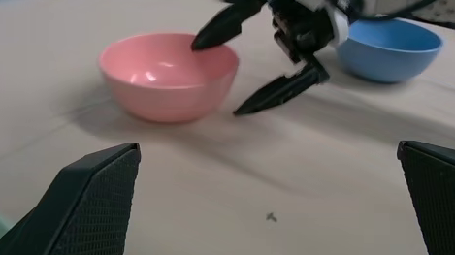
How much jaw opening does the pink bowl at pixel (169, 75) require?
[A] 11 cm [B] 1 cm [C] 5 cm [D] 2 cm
[A] 11 cm
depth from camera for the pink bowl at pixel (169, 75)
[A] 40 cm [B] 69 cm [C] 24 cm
[A] 40 cm
